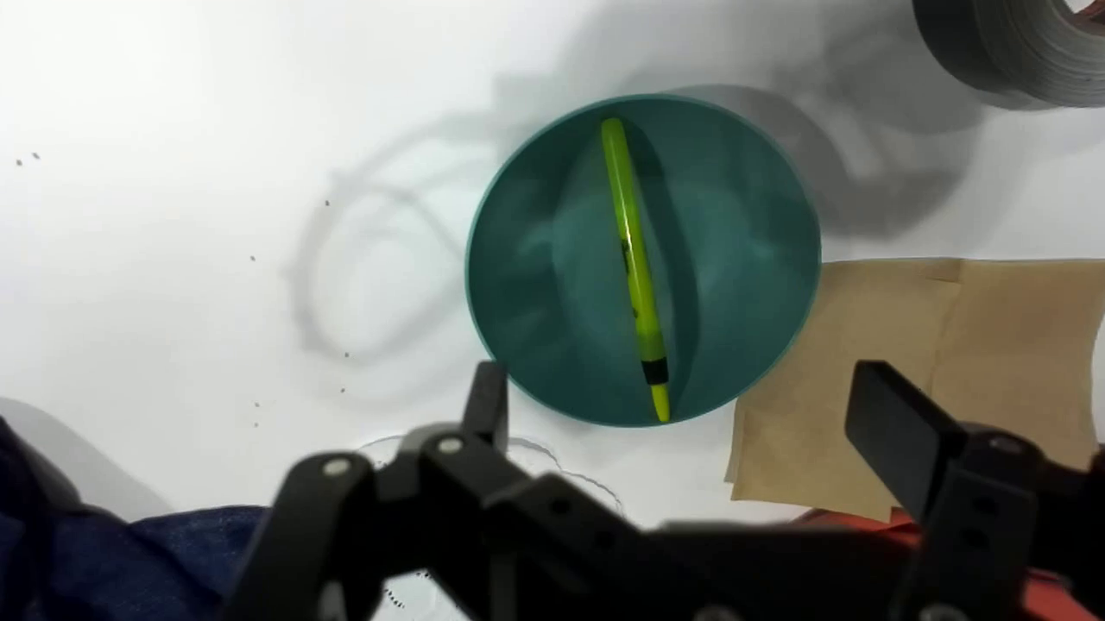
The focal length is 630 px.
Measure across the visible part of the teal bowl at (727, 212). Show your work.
Actual size ≈ 17.5 cm
Edges: (482, 340), (799, 182)
Size in pixels = √((799 - 482)² + (340 - 182)²) = 354 px
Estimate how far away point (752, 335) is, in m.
0.358
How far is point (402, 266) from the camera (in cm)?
36.6
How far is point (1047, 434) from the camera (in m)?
0.436
